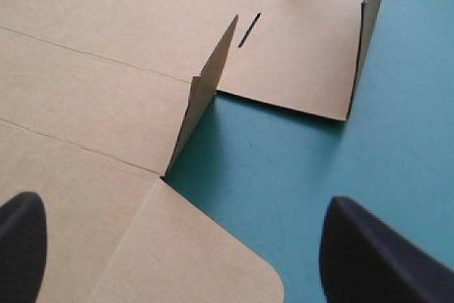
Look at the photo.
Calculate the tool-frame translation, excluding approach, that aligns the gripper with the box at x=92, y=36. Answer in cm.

left by 8.3 and down by 3.1

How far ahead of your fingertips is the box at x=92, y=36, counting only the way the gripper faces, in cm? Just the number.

34.1

